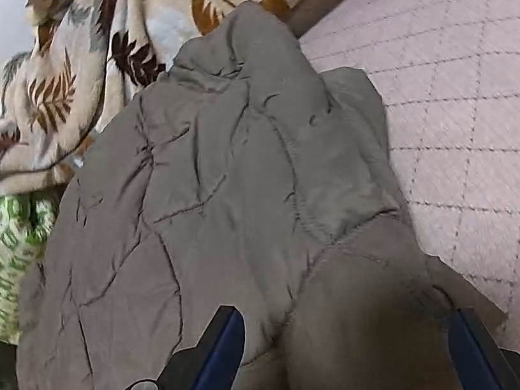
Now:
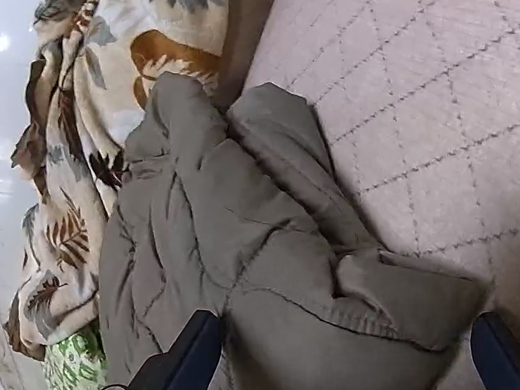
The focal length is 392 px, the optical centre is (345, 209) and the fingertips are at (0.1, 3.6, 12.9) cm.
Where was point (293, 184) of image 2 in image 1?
[383, 176]
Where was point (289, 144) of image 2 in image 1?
[371, 135]
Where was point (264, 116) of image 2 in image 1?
[353, 99]
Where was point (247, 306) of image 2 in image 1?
[345, 263]
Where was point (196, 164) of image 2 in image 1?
[307, 117]
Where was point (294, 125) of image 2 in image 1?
[373, 119]
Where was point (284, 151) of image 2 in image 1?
[371, 140]
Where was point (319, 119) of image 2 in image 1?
[387, 122]
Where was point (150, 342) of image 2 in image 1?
[160, 253]
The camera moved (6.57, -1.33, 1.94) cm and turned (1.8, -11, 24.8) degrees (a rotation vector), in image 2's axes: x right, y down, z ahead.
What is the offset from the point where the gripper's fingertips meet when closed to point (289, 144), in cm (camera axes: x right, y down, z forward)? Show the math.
In image 1: (371, 135)
Lens distortion: small
With the camera's turn undone = (371, 135) rotated by (-1.8, 11, -24.8) degrees = (414, 125)
Shift in x = 414 - 289 = 125 px
Pixels from centre = 414 - 345 = 69 px
Depth = (focal length × move right - pixels from centre × move ahead) / shift = (392 × 6.57 - 69 × 1.94) / 125 = (2575.44 - 133.86) / 125 = 2441.58 / 125 = 19.5 cm
Right of the camera = (x - centre x) × depth / focal length = (289 - 345) × 19.5 / 392 = -2.8 cm
Down from the camera = (y - centre y) × depth / focal length = (144 - 209) × 19.5 / 392 = -3.2 cm
Offset = (right, down, depth) - fingertips = (-2.8, -3.2, 19.5) - (0.1, 3.6, 12.9) = (-2.9, -6.8, 6.6) cm
Would closing now pinch that exact spot? no
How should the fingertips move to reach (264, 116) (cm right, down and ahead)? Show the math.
In image 1: (353, 99)
Lens distortion: small
With the camera's turn undone = (353, 99) rotated by (-1.8, 11, -24.8) degrees = (382, 101)
Shift in x = 382 - 264 = 118 px
Pixels from centre = 382 - 345 = 37 px
Depth = (focal length × move right - pixels from centre × move ahead) / shift = (392 × 6.57 - 37 × 1.94) / 118 = (2575.44 - 71.78) / 118 = 2503.66 / 118 = 21.2 cm
Right of the camera ≈ -4.5 cm
Down from the camera ≈ -5.2 cm
Offset = (right, down, depth) - fingertips = (-4.5, -5.2, 21.2) - (0.1, 3.6, 12.9) = (-4.6, -8.8, 8.3) cm
Would closing now pinch that exact spot? no
